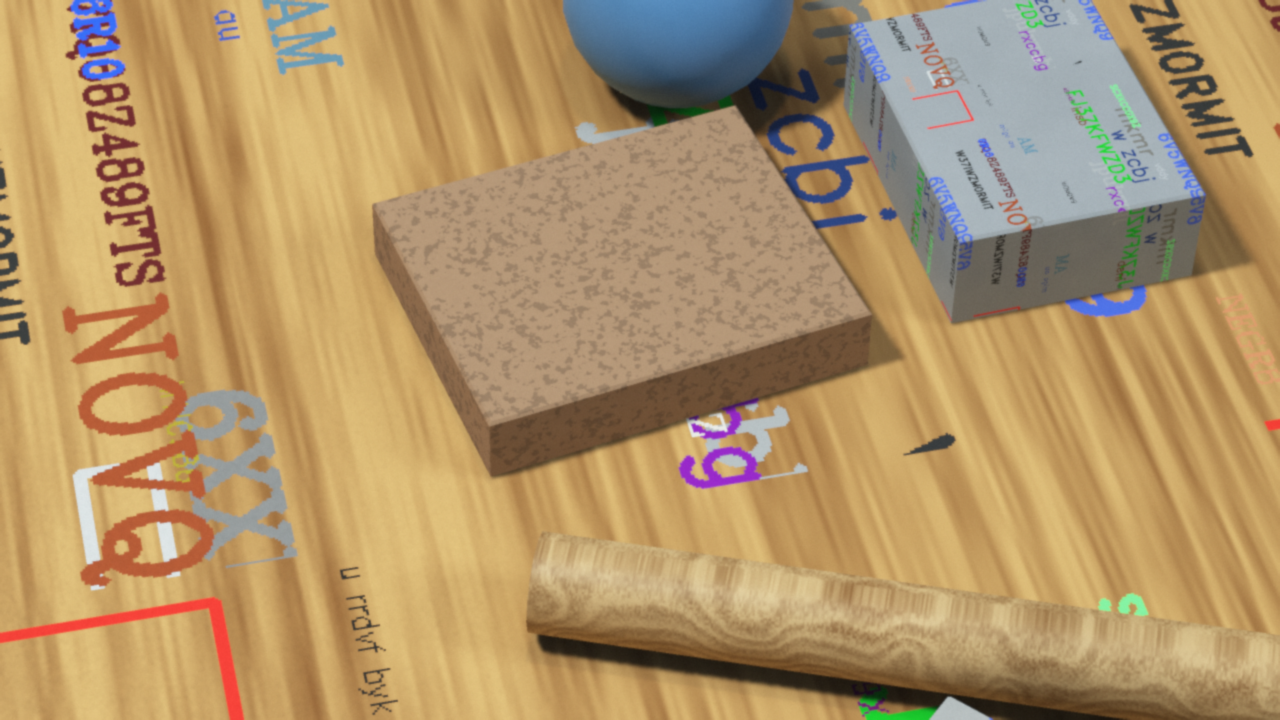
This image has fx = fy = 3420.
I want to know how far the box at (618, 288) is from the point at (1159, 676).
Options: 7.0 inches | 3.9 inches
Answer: 7.0 inches
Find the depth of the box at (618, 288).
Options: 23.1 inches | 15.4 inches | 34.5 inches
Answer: 34.5 inches
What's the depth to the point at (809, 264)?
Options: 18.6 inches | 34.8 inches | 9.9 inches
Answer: 34.8 inches
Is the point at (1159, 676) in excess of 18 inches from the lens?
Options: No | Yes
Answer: Yes
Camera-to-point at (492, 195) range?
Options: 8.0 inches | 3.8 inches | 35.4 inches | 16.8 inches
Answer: 35.4 inches
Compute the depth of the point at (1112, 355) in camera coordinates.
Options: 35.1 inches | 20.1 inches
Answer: 35.1 inches
